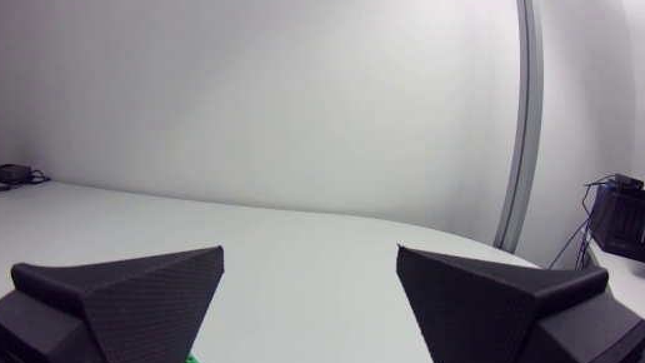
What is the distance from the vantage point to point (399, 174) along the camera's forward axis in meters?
0.806

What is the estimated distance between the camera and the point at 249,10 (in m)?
0.672

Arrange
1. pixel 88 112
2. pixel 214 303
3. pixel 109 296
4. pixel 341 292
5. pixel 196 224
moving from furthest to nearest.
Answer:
pixel 88 112 > pixel 196 224 > pixel 341 292 > pixel 214 303 > pixel 109 296

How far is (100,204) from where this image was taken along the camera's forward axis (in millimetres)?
610

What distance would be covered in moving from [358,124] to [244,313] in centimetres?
57.7

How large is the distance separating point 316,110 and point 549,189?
924 mm

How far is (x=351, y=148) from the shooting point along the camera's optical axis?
78.0 centimetres

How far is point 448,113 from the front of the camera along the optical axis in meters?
0.772

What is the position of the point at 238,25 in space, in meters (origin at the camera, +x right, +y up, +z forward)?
(-0.231, 0.431, 0.680)

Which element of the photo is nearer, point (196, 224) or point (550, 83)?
point (196, 224)

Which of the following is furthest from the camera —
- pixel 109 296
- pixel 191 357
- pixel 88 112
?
pixel 88 112

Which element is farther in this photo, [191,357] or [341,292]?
[341,292]

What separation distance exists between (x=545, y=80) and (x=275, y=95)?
0.951 meters

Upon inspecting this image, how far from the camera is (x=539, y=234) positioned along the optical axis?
88.1 centimetres

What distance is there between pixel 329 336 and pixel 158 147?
0.716 meters

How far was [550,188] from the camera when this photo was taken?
842 mm

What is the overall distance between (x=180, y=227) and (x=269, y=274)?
0.266 metres

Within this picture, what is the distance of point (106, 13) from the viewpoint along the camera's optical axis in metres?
0.618

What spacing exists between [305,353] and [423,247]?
41.5 centimetres

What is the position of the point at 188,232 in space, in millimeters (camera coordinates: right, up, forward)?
(-286, -109, 554)

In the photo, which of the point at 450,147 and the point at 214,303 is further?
the point at 450,147

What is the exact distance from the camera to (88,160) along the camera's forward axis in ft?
2.388

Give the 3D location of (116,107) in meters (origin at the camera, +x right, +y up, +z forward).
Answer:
(-0.641, 0.233, 0.700)
